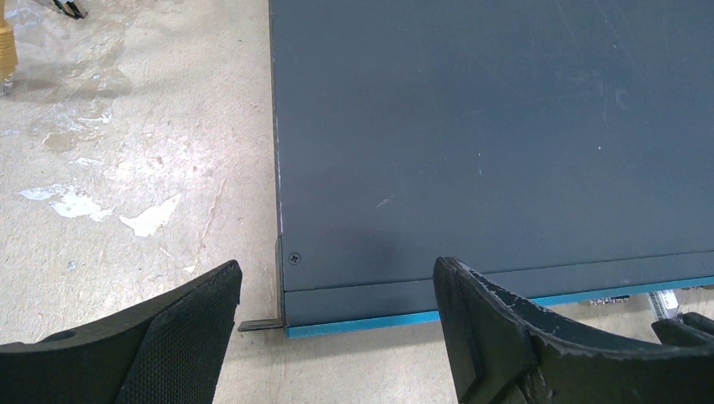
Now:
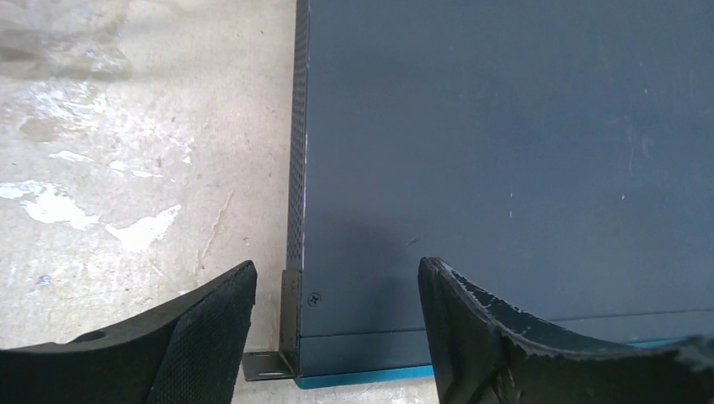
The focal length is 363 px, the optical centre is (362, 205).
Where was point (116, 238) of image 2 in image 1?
[128, 226]
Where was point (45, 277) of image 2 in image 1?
[72, 262]
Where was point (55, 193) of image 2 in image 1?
[76, 192]
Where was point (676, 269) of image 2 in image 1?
[666, 213]
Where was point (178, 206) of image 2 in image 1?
[179, 195]
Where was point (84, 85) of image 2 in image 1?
[93, 102]
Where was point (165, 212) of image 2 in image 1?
[168, 201]
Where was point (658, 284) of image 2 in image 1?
[646, 228]
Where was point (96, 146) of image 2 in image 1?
[106, 151]
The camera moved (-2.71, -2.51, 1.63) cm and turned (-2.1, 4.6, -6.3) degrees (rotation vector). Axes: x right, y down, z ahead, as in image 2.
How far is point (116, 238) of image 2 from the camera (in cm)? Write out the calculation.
Match in image 1: (128, 226)
Lens distortion: small
Without the rotation = (128, 226) rotated by (2.1, -4.6, 6.3) degrees = (84, 185)
Shift in y = 185 − 238 = -53 px
Pixels from centre = 185 − 205 = -20 px
Depth = (focal length × move down − pixels from centre × move ahead) ÷ shift = (363 × (-2.51) − (-20) × 1.63) ÷ (-53) = (-911.13 − (-32.6)) ÷ (-53) = -878.53 ÷ (-53) = 16.6 cm
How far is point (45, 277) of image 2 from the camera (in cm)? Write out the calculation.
Match in image 1: (72, 262)
Lens distortion: small
Without the rotation = (72, 262) rotated by (2.1, -4.6, 6.3) degrees = (18, 216)
Shift in y = 216 − 277 = -61 px
Pixels from centre = 216 − 205 = 11 px
Depth = (focal length × move down − pixels from centre × move ahead) ÷ shift = (363 × (-2.51) − 11 × 1.63) ÷ (-61) = (-911.13 − 17.93) ÷ (-61) = -929.06 ÷ (-61) = 15.2 cm
